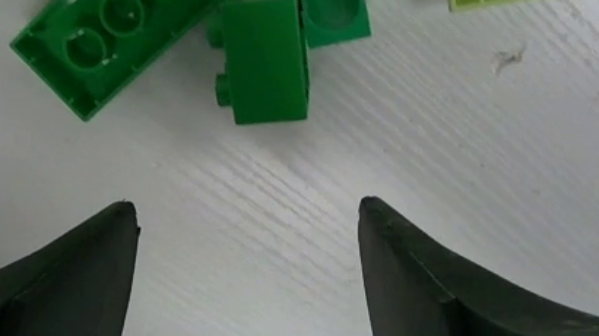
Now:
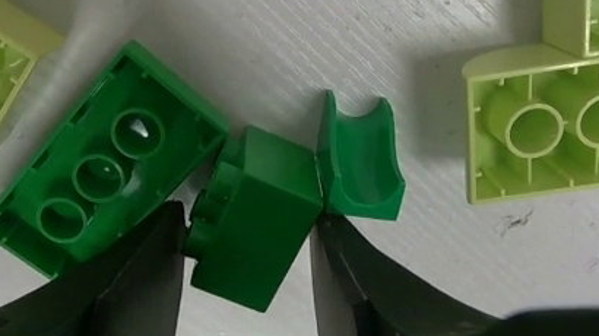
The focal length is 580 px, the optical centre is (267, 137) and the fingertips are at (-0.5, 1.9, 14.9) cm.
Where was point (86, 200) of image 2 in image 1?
[109, 34]
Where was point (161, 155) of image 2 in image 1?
out of view
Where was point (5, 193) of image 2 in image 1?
[36, 18]
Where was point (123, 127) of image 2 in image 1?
out of view
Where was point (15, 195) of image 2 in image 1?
[45, 22]
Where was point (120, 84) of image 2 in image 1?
out of view
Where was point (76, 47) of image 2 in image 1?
out of view
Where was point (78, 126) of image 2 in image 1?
out of view
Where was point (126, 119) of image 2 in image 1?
out of view
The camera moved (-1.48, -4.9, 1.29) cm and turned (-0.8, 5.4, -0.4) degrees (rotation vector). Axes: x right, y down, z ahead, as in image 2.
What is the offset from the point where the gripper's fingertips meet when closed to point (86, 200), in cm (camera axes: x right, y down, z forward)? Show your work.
Match in image 1: (109, 34)
Lens distortion: small
Without the rotation = (109, 34) rotated by (0.8, -5.4, 0.4) degrees = (49, 21)
Parallax in y = 21 - 200 = -179 px
Pixels from centre = 21 - 137 = -116 px
Depth = (focal length * move down - pixels from centre * move ahead) / parallax = (580 * (-4.9) - (-116) * 1.29) / (-179) = (-2842 - (-149.64)) / (-179) = -2692.36 / (-179) = 15.0 cm
Right of the camera = (x - centre x) * depth / focal length = (86 - 267) * 15.0 / 580 = -4.7 cm
Down from the camera = (y - centre y) * depth / focal length = (200 - 137) * 15.0 / 580 = 1.6 cm
Offset = (right, down, depth) - fingertips = (-4.7, 1.6, 15.0) - (-0.5, 1.9, 14.9) = (-4.2, -0.3, 0.1) cm
Between the fingers? maybe
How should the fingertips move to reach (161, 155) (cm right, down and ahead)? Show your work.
Match in image 1: out of view, so can't triangulate
Depth by eye ~ 14.3 cm
Right of the camera = (x - centre x) * depth / focal length = (161 - 267) * 14.3 / 580 = -2.6 cm
Down from the camera = (y - centre y) * depth / focal length = (155 - 137) * 14.3 / 580 = 0.4 cm
Offset = (right, down, depth) - fingertips = (-2.6, 0.4, 14.3) - (-0.5, 1.9, 14.9) = (-2.1, -1.5, -0.6) cm
Between the fingers? maybe
